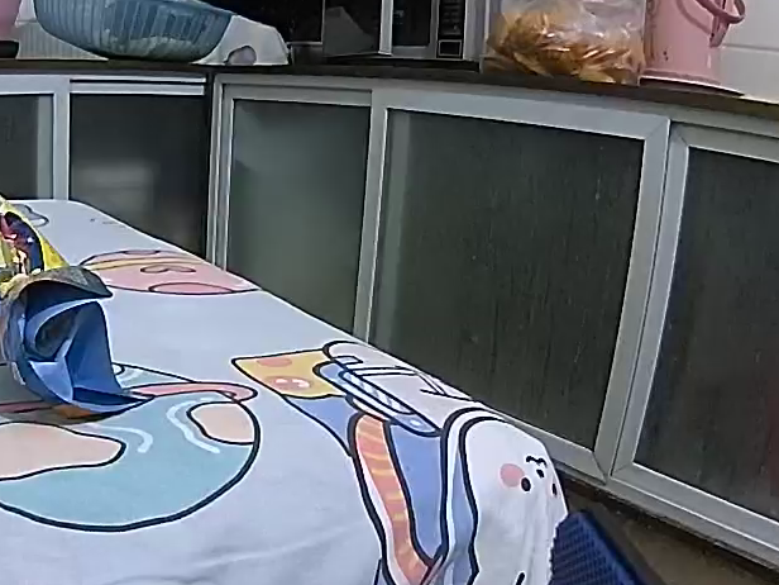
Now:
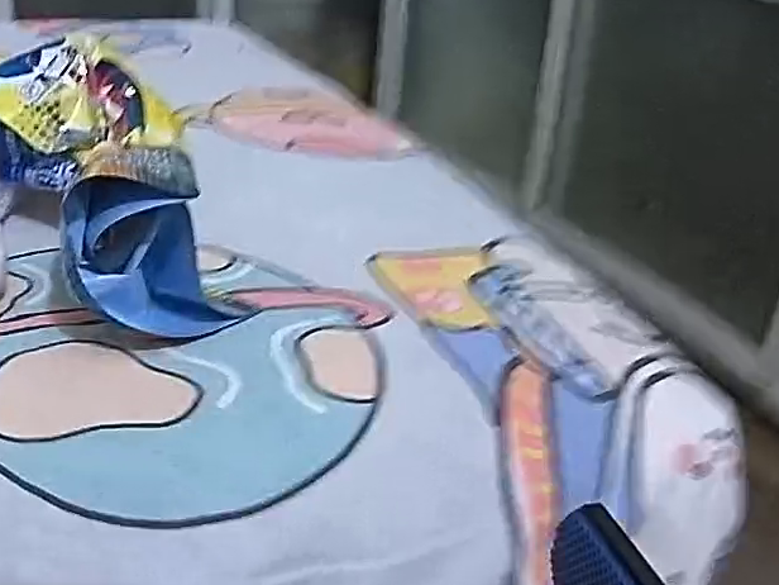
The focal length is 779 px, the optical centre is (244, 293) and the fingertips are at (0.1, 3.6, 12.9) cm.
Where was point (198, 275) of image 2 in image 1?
[112, 361]
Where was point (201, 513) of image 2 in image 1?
[141, 519]
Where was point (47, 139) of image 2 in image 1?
out of view
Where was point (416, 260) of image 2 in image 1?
[269, 359]
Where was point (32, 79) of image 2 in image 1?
out of view
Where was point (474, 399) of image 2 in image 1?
[332, 441]
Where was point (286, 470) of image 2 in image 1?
[198, 489]
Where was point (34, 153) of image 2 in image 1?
out of view
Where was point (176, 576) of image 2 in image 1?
[130, 563]
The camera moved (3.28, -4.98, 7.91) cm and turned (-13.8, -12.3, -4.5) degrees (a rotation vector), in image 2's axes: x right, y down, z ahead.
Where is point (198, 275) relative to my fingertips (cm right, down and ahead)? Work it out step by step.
Match in image 1: (112, 361)
Lens distortion: small
Without the rotation = (112, 361) rotated by (13.8, 12.3, 4.5) degrees = (283, 168)
Parallax in y = 168 - 275 = -107 px
Pixels from centre = 168 - 293 = -125 px
Depth = (focal length * move down - pixels from centre * move ahead) / parallax = (779 * (-4.98) - (-125) * 7.91) / (-107) = (-3879.42 - (-988.75)) / (-107) = -2890.67 / (-107) = 27.0 cm
Right of the camera = (x - centre x) * depth / focal length = (198 - 244) * 27.0 / 779 = -1.6 cm
Down from the camera = (y - centre y) * depth / focal length = (275 - 293) * 27.0 / 779 = -0.6 cm
Offset = (right, down, depth) - fingertips = (-1.6, -0.6, 27.0) - (0.1, 3.6, 12.9) = (-1.7, -4.2, 14.1) cm
Between the fingers? no
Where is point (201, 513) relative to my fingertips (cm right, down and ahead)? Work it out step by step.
Match in image 1: (141, 519)
Lens distortion: small
Without the rotation = (141, 519) rotated by (13.8, 12.3, 4.5) degrees = (301, 322)
Parallax in y = 322 - 513 = -191 px
Pixels from centre = 322 - 293 = 29 px
Depth = (focal length * move down - pixels from centre * move ahead) / parallax = (779 * (-4.98) - 29 * 7.91) / (-191) = (-3879.42 - 229.39) / (-191) = -4108.81 / (-191) = 21.5 cm
Right of the camera = (x - centre x) * depth / focal length = (201 - 244) * 21.5 / 779 = -1.2 cm
Down from the camera = (y - centre y) * depth / focal length = (513 - 293) * 21.5 / 779 = 6.1 cm
Offset = (right, down, depth) - fingertips = (-1.2, 6.1, 21.5) - (0.1, 3.6, 12.9) = (-1.3, 2.5, 8.6) cm
Between the fingers? no
